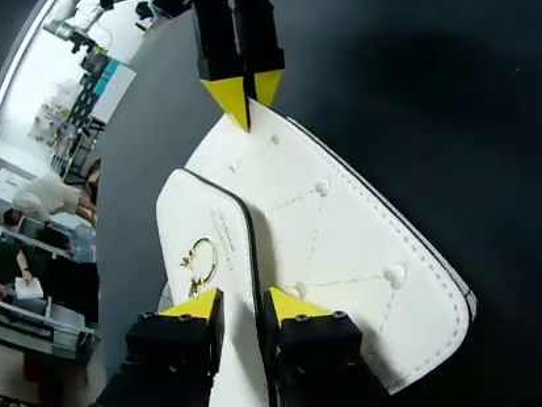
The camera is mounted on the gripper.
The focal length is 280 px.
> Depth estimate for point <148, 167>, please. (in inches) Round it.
About 17 in from the camera.
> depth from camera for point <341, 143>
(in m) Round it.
The camera is 0.18 m from point <341, 143>.
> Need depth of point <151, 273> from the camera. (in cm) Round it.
Maybe 30 cm.
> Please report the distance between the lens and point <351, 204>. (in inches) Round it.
It's roughly 5 in from the lens.
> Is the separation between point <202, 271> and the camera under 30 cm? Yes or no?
Yes
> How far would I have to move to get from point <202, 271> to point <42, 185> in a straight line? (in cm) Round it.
My estimate is 404 cm.
